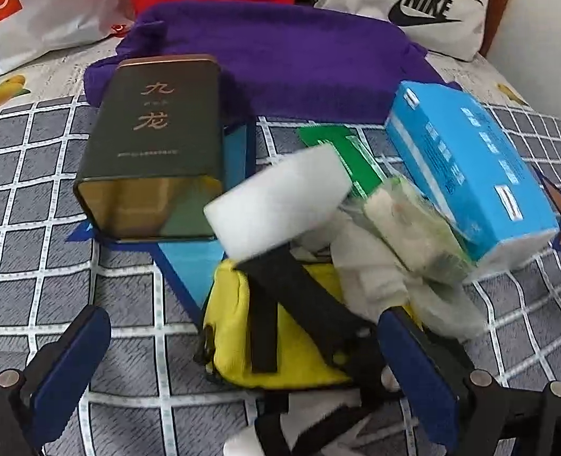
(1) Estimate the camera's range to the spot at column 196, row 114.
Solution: approx. 170 mm
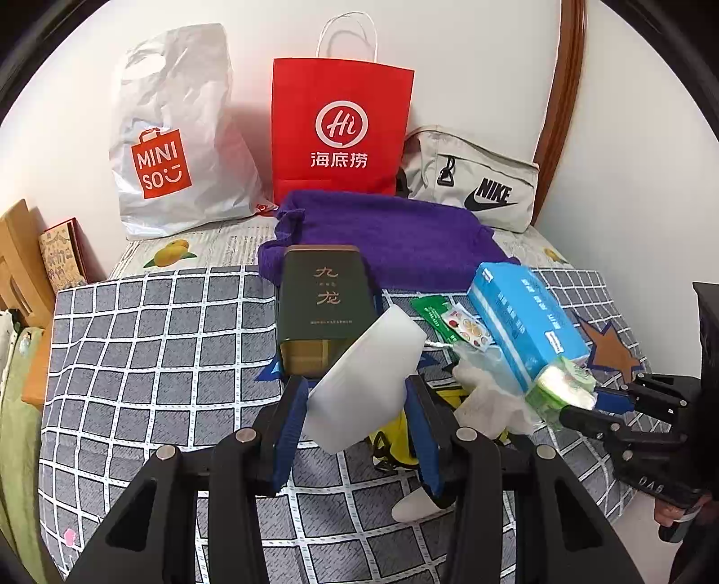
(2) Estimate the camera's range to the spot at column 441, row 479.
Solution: approx. 61 mm
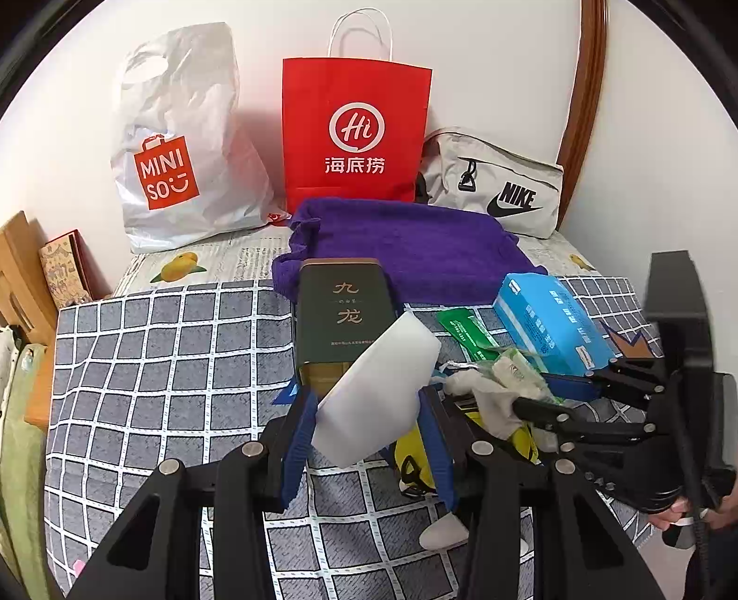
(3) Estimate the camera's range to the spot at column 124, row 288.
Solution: approx. 301 mm
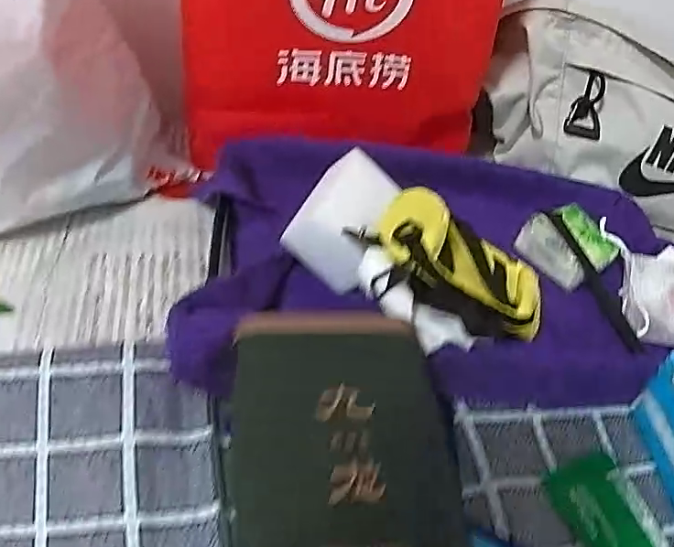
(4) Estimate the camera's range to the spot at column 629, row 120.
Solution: approx. 435 mm
